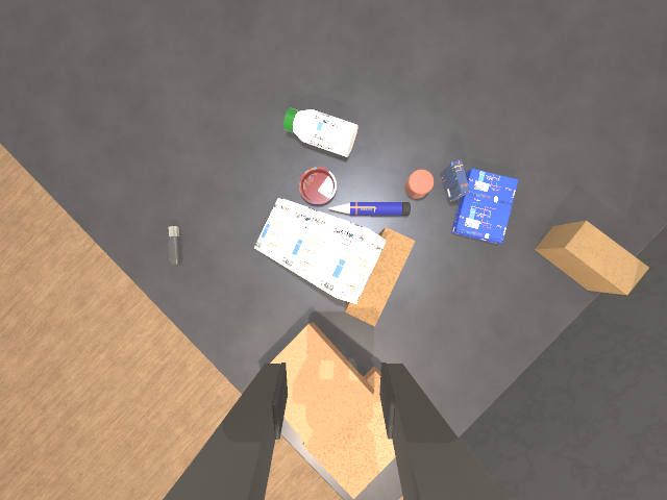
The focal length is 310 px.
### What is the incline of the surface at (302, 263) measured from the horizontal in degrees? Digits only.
39

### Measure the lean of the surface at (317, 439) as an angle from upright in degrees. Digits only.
78

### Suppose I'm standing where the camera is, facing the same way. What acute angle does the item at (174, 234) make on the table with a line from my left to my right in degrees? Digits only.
85

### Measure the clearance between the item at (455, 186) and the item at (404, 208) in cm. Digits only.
5.4

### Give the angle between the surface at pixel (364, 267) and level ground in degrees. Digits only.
51

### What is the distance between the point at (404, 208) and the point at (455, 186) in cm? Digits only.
6.9

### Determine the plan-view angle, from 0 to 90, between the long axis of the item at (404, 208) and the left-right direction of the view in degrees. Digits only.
1

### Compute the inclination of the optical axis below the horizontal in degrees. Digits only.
86

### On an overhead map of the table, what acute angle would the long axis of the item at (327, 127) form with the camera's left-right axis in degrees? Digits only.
20

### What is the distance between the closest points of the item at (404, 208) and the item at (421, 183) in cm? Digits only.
1.0

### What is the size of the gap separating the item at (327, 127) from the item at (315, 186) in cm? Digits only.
2.4

